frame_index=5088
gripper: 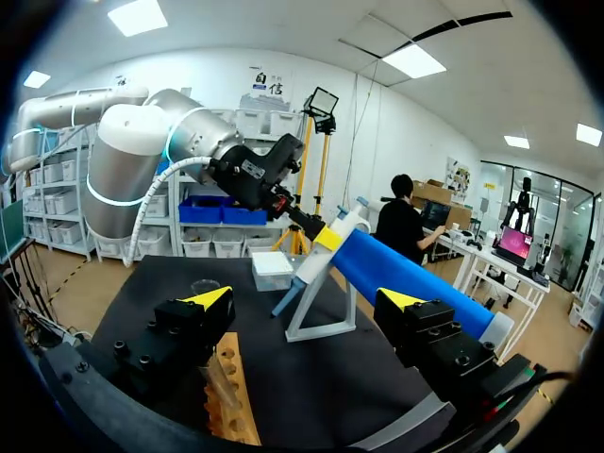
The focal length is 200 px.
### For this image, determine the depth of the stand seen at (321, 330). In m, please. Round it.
From where the picture was taken, the stand seen at (321, 330) is about 0.4 meters away.

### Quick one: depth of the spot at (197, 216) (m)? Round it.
Looking through the camera, the spot at (197, 216) is about 1.6 meters away.

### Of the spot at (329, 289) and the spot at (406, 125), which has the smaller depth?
Of the spot at (329, 289) and the spot at (406, 125), the shallower in depth is the spot at (329, 289).

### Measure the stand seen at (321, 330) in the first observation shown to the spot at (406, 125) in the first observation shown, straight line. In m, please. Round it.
From the stand seen at (321, 330) in the first observation shown to the spot at (406, 125) in the first observation shown it is 3.3 meters.

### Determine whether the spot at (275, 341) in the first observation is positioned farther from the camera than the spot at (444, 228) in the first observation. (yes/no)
no

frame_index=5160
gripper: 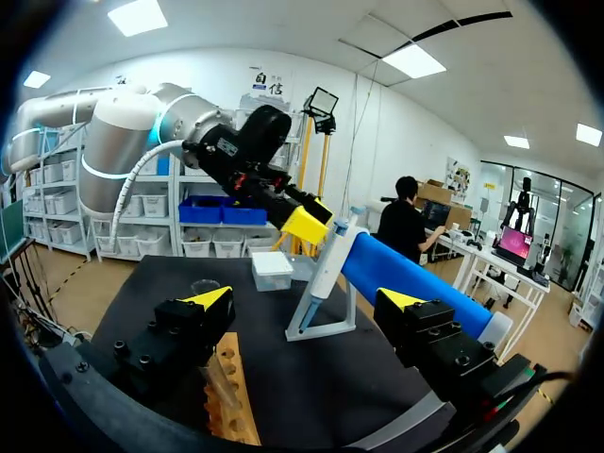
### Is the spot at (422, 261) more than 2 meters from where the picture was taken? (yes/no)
yes

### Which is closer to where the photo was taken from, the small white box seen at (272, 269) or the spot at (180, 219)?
Of the spot at (180, 219) and the small white box seen at (272, 269), the one nearer the lens is the small white box seen at (272, 269).

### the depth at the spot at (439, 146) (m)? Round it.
The estimated depth of the spot at (439, 146) from the camera is 3.1 meters.

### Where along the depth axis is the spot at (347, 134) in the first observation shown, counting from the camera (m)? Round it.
Relative to the camera, the spot at (347, 134) in the first observation shown sits at a depth of 2.4 meters.

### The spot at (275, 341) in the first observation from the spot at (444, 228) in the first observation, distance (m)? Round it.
A string stretched from the spot at (275, 341) in the first observation to the spot at (444, 228) in the first observation would measure 1.7 meters.

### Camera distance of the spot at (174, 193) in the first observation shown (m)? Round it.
The camera sees the spot at (174, 193) in the first observation shown at a depth of 1.5 meters.

